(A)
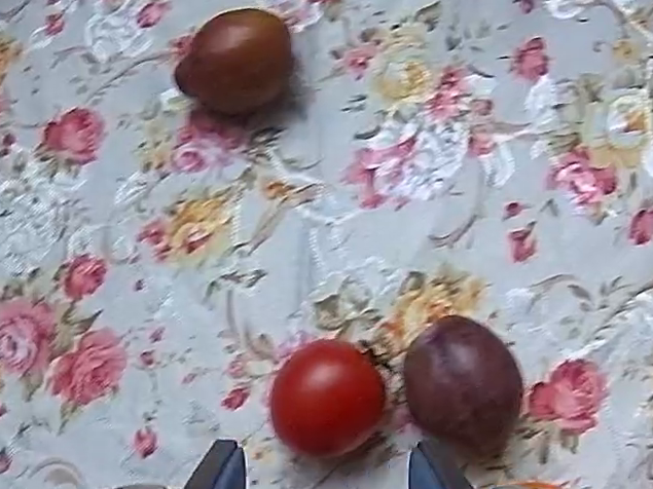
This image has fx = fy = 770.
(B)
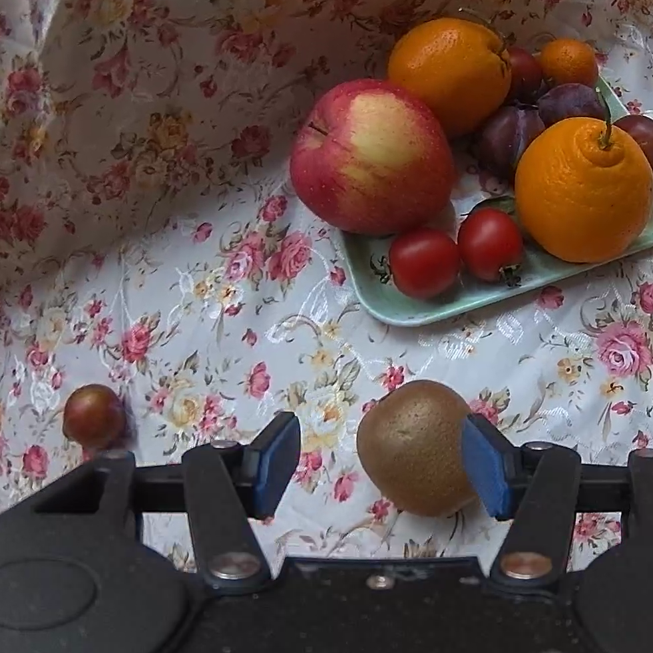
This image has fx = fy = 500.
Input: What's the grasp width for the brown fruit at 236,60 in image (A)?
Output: 4.0 centimetres
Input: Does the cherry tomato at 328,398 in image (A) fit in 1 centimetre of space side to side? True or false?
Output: false
